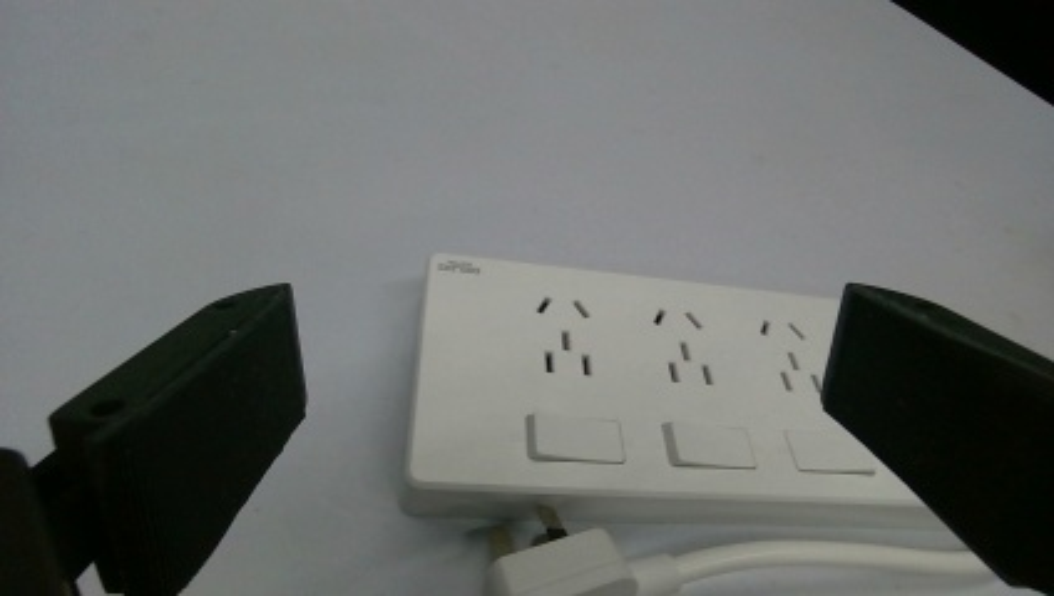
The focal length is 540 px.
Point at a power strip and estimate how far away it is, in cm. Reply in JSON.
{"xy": [617, 393], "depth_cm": 17.7}
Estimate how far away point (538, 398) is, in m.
0.17
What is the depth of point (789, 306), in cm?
21.9
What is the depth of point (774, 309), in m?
0.22
